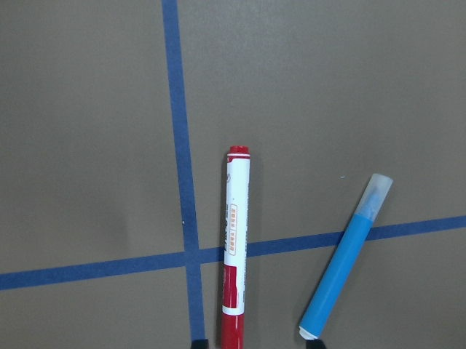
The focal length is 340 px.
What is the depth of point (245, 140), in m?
0.240
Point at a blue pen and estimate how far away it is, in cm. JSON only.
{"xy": [332, 283], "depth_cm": 24.5}
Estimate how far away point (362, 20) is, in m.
0.261
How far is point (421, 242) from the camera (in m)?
0.276
